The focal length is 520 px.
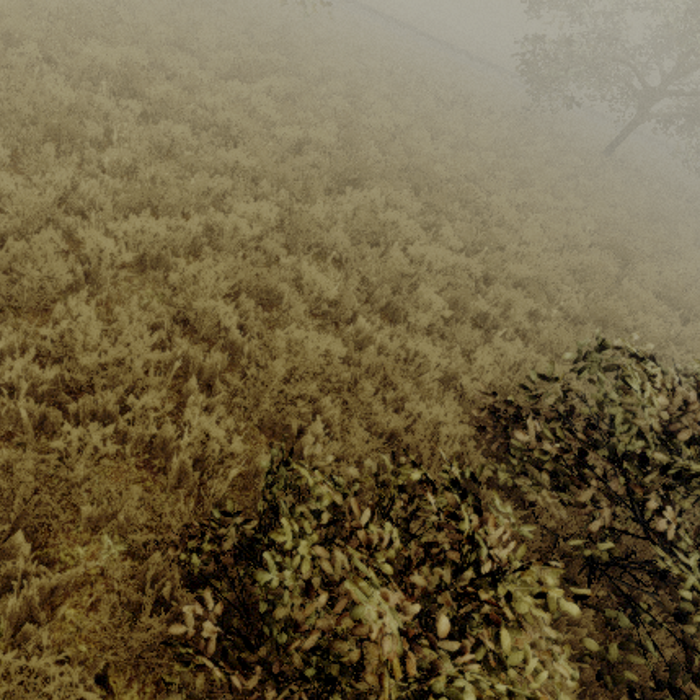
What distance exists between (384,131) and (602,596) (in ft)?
33.6

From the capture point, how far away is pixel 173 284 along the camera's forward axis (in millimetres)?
5332

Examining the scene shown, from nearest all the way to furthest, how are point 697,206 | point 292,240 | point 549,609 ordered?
point 549,609
point 292,240
point 697,206

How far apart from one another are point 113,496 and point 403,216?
657 cm

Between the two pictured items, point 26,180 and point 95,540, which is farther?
point 26,180

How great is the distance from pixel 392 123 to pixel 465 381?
31.2 ft

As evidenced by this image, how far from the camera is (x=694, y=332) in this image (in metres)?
11.6

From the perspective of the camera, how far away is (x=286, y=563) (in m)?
2.57

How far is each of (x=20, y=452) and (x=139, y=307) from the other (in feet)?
7.09

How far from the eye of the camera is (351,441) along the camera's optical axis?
490cm

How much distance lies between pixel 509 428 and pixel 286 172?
5.33 m

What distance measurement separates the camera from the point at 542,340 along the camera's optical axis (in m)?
8.35

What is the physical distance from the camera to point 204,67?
11.8 meters

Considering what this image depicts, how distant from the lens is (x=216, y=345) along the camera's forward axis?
16.7 ft

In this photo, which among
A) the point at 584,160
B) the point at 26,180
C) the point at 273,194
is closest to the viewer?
the point at 26,180

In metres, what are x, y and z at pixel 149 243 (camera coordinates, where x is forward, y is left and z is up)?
(6.06, 2.48, 1.31)

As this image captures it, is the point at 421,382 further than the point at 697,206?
No

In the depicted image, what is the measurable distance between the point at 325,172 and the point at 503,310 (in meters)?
4.03

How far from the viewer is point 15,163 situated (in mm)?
6121

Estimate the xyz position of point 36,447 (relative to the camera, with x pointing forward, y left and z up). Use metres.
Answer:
(3.88, 2.43, -0.75)

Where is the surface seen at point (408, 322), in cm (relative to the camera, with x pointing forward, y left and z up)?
(767, -80, 44)

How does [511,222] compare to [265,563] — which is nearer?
[265,563]

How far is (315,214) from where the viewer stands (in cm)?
777
